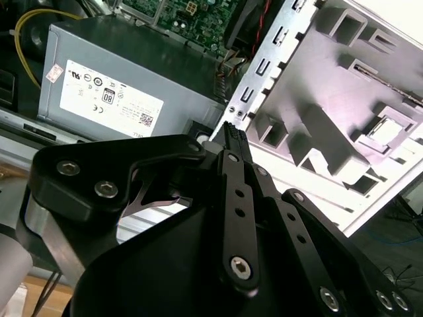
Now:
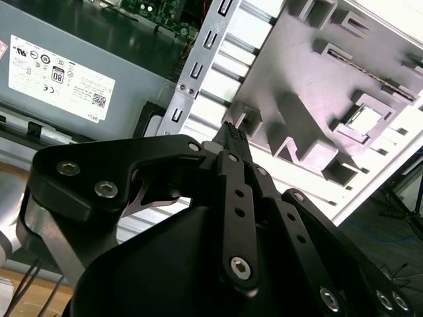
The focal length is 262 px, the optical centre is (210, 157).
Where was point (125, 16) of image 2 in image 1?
[156, 31]
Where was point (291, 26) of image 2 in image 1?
[317, 41]
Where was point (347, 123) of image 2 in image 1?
[369, 134]
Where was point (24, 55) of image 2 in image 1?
[78, 78]
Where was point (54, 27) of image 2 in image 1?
[109, 52]
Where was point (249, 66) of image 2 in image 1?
[275, 79]
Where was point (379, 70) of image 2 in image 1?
[401, 83]
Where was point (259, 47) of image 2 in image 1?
[285, 61]
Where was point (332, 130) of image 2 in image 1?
[353, 141]
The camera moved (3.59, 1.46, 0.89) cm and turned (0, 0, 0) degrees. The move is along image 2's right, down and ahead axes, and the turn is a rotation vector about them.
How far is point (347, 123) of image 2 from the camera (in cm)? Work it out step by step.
In image 1: (369, 134)
Lens distortion: small
With the camera's turn undone = (369, 134) rotated by (0, 0, 0) degrees = (369, 134)
Disparity in x = 369 − 347 = 22 px
Pixels from centre = 369 − 210 = 159 px
Depth = (focal length × move right − pixels from centre × move ahead) / disparity = (262 × 3.59 − 159 × 0.89) / 22 = (940.58 − 141.51) / 22 = 799.07 / 22 = 36.3 cm
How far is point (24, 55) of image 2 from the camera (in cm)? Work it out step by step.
In image 1: (78, 78)
Lens distortion: small
With the camera's turn undone = (78, 78) rotated by (0, 0, 0) degrees = (78, 78)
Disparity in x = 78 − 24 = 54 px
Pixels from centre = 78 − 210 = -132 px
Depth = (focal length × move right − pixels from centre × move ahead) / disparity = (262 × 3.59 − (-132) × 0.89) / 54 = (940.58 − (-117.48)) / 54 = 1058.06 / 54 = 19.6 cm
